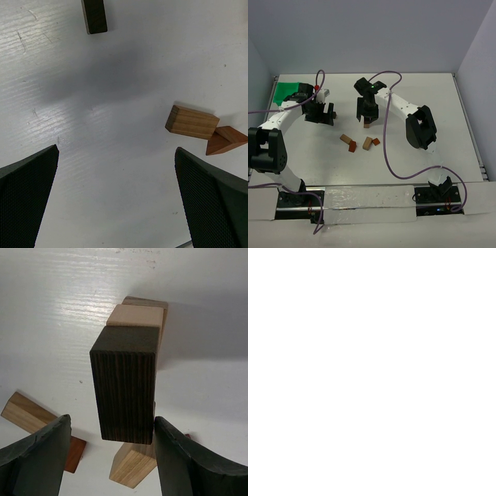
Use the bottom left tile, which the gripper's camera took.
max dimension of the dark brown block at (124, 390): 6.4 centimeters.
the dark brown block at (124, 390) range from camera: 11.5 centimeters.
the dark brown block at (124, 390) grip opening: 2.9 centimeters.
